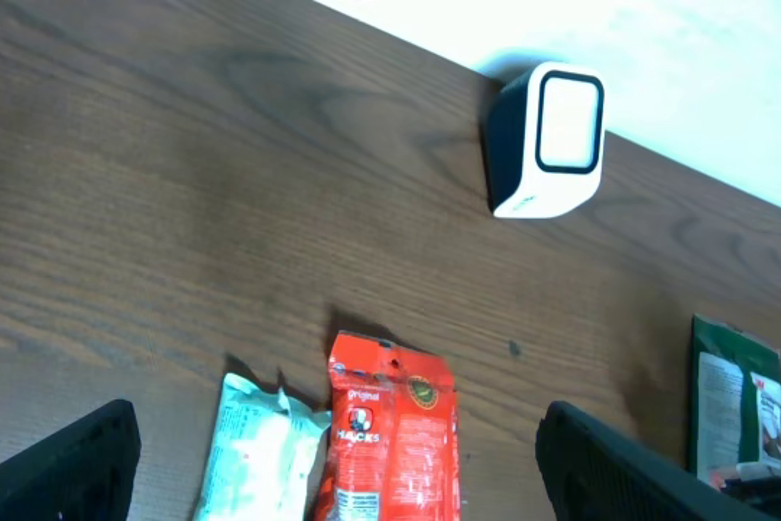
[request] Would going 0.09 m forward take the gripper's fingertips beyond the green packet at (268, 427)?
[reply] no
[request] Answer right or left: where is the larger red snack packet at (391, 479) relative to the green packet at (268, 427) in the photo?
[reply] right
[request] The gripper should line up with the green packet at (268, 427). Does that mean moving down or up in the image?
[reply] down
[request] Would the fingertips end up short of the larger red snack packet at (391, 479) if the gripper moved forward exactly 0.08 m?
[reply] yes
